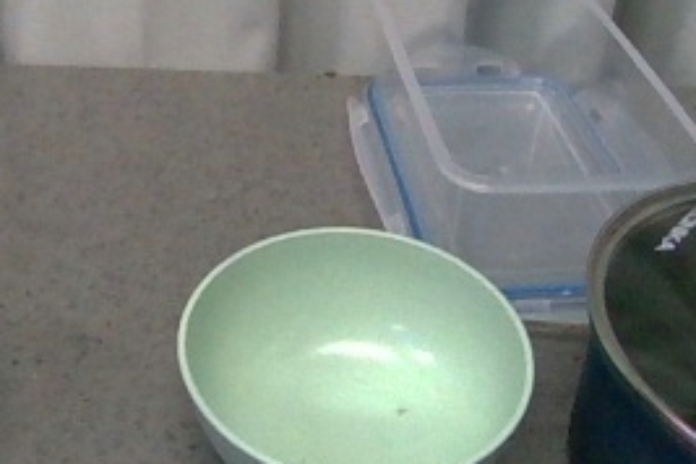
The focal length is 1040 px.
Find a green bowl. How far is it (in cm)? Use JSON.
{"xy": [355, 366], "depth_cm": 44.1}
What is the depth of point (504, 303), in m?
0.41
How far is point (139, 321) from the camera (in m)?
0.48
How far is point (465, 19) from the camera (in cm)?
65.4
